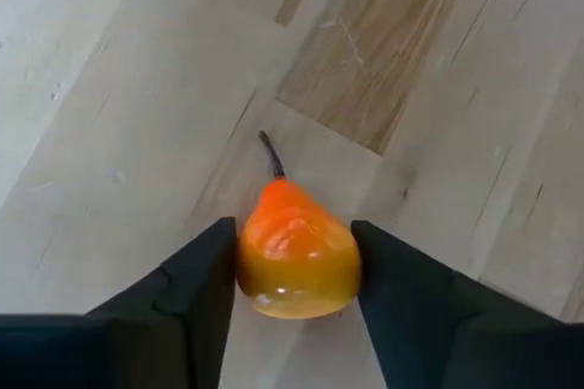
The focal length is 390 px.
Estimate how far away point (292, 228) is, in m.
0.09
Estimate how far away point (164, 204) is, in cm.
10.6
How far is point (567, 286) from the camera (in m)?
0.12
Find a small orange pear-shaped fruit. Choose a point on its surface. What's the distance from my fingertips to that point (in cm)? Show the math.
Where the fingertips would meet: at (294, 244), depth ≈ 11.0 cm
Small orange pear-shaped fruit: at (298, 251), depth ≈ 8.7 cm
Forward = object depth − fingertip depth = 8.7 − 11.0 = -2.3 cm
Right of the fingertips ≈ -0.1 cm
Down from the fingertips ≈ -0.2 cm
Distance = √(forward² + right² + down²) = √((-2.3)² + (-0.1)² + (-0.2)²) = 2.3 cm
